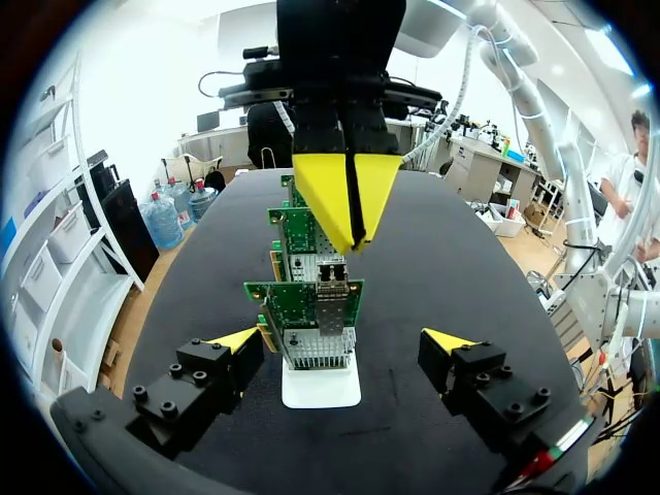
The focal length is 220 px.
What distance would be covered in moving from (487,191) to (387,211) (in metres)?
1.916

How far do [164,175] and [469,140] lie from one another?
328.7 cm

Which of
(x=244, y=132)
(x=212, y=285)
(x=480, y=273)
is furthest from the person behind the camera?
(x=244, y=132)

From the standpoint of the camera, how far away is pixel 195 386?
1.90 inches

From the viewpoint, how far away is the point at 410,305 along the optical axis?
0.923 ft

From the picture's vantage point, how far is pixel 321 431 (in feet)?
0.515

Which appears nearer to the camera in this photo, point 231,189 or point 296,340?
point 296,340

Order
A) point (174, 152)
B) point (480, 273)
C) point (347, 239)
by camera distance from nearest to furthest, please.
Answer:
point (347, 239) → point (480, 273) → point (174, 152)

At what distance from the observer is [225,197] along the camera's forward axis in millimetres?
504

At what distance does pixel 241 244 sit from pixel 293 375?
0.825 feet

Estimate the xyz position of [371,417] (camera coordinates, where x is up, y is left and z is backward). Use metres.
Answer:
(-0.166, -0.032, -0.170)

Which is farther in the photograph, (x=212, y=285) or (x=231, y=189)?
(x=231, y=189)

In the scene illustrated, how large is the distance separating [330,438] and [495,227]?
217.5 centimetres

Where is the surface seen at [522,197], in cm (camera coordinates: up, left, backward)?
(62.3, -207.2, -176.4)

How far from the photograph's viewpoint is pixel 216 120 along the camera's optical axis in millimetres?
1943

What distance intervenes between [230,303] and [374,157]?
0.866 ft

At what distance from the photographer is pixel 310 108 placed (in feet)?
0.339

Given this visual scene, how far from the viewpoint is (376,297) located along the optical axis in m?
0.291

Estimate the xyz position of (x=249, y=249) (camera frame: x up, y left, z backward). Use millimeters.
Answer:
(5, 158, -354)

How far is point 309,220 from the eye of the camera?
0.174m

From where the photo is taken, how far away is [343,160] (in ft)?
0.319

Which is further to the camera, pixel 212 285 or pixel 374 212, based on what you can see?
pixel 212 285

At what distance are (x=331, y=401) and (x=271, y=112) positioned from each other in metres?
2.014
